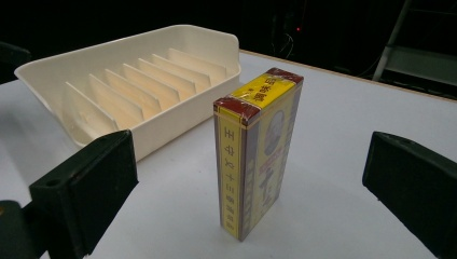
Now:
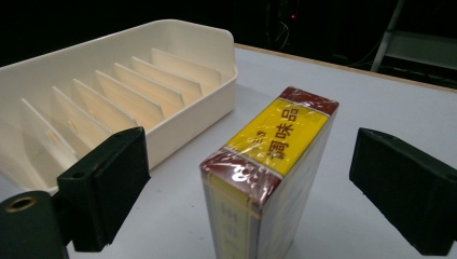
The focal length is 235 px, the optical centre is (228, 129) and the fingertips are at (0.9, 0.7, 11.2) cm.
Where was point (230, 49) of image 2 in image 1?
[235, 50]
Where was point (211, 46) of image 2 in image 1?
[220, 48]
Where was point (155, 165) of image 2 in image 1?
[169, 141]
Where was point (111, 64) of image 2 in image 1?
[135, 59]
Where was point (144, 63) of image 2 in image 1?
[163, 59]
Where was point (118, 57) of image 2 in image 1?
[141, 54]
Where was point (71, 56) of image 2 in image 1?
[94, 54]
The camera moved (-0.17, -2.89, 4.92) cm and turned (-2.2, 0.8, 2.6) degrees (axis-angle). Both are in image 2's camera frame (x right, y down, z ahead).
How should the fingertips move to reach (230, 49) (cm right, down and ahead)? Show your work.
Match in image 1: (235, 50)
Lens distortion: small
With the camera's turn undone = (235, 50) rotated by (2.2, -0.8, -2.6) degrees = (228, 40)
Parallax in y = 40 - 49 = -9 px, too small to triangulate
Depth by eye ≈ 26.4 cm
Right of the camera = (x - centre x) · depth / focal length = (230 - 228) · 26.4 / 235 = 0.2 cm
Down from the camera = (y - centre y) · depth / focal length = (49 - 129) · 26.4 / 235 = -9.0 cm
From the fingertips = (right, down, depth) - fingertips = (0.2, -9.0, 26.4) - (0.9, 0.7, 11.2) = (-0.7, -9.7, 15.2) cm
Between the fingers? no
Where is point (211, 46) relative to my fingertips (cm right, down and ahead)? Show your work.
Match in image 1: (220, 48)
Lens distortion: small
With the camera's turn undone = (220, 48) rotated by (2.2, -0.8, -2.6) degrees = (213, 38)
Parallax in y = 38 - 46 = -8 px, too small to triangulate
Depth by eye ≈ 28.2 cm
Right of the camera = (x - centre x) · depth / focal length = (211 - 228) · 28.2 / 235 = -2.0 cm
Down from the camera = (y - centre y) · depth / focal length = (46 - 129) · 28.2 / 235 = -10.0 cm
From the fingertips = (right, down, depth) - fingertips = (-2.0, -10.0, 28.2) - (0.9, 0.7, 11.2) = (-2.9, -10.7, 17.0) cm
Between the fingers? no
